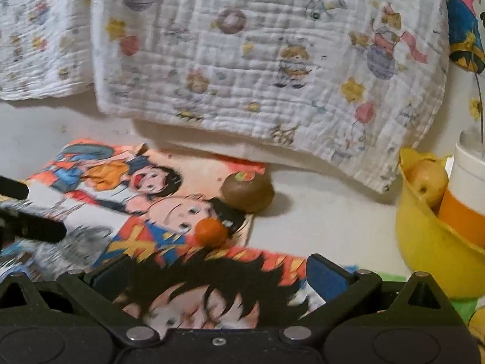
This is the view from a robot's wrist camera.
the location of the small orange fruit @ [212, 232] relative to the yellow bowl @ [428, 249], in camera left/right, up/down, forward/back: 21 centimeters left, 2 centimeters up and 7 centimeters forward
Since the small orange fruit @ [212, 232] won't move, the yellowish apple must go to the left in the image to meet it.
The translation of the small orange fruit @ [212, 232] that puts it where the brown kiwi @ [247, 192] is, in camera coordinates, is 4 centimeters right, 4 centimeters up and 4 centimeters forward.
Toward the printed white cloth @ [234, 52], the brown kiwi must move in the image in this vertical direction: up.
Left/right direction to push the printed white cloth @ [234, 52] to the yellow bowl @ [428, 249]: right.
